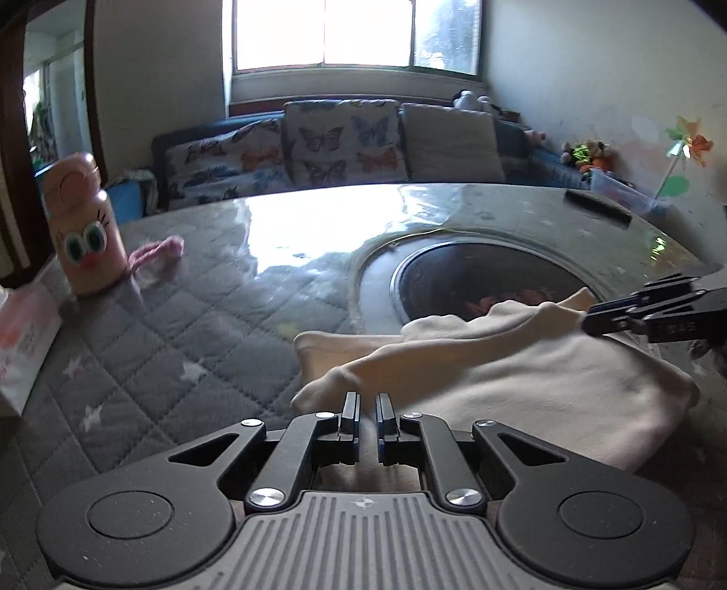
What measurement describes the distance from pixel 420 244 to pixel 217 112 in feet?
5.764

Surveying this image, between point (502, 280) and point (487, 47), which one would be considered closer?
point (502, 280)

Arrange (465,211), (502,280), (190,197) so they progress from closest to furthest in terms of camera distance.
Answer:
(502,280), (465,211), (190,197)

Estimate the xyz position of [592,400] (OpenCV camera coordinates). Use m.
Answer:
(0.146, 0.053, 0.179)

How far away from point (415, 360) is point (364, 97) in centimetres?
242.3

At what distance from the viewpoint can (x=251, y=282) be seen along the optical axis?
0.998ft

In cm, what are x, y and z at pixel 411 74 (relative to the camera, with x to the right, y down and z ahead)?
(34.5, -189.6, 211.0)

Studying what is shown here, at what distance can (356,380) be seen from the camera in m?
0.179

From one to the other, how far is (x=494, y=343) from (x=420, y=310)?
0.259ft

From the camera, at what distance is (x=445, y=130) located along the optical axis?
1.653 metres

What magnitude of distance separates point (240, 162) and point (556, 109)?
2.029 meters

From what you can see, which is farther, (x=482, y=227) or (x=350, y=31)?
(x=350, y=31)

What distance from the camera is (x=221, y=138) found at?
137.8cm

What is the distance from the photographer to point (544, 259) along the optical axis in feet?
1.216

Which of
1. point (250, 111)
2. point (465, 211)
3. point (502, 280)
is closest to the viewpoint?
point (502, 280)

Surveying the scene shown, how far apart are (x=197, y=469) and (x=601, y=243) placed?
0.566 m

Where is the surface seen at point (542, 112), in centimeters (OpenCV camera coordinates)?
(123.9, -145.9, 182.9)

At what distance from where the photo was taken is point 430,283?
31.6cm

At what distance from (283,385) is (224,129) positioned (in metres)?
1.737

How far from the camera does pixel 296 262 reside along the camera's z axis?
1.101 feet

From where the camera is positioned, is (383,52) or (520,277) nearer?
(520,277)

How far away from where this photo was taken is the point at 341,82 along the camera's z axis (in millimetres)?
2021

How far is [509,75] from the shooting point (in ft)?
6.498
